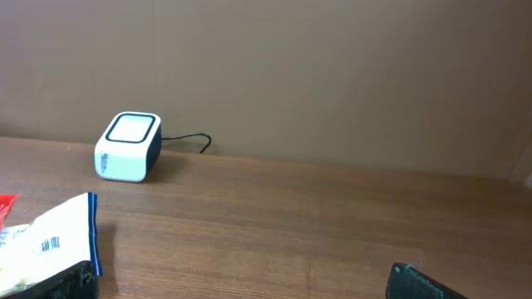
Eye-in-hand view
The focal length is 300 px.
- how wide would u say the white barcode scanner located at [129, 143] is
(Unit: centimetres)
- Looks like 10.6 cm.
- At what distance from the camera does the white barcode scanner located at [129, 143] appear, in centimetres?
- Its depth is about 50.0 cm.
